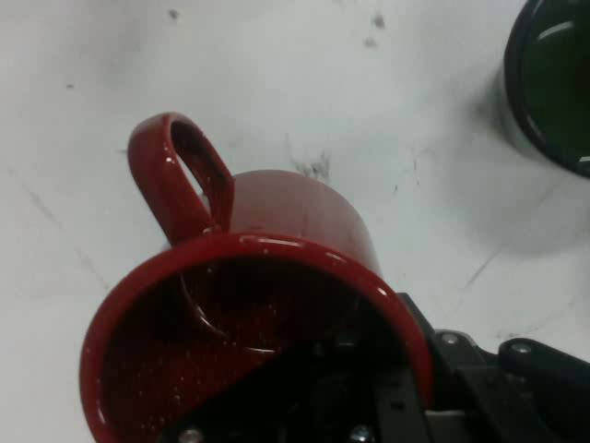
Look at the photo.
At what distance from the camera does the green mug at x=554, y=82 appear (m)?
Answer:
It's 0.280 m away.
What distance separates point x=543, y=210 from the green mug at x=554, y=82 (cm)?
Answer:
That's roughly 6.5 cm.
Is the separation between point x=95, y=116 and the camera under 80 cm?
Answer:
Yes
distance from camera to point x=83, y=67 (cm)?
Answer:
I'd estimate 34.6 cm.
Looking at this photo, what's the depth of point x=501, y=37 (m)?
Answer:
I'd say 0.294 m.
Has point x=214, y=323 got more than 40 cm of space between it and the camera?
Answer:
No
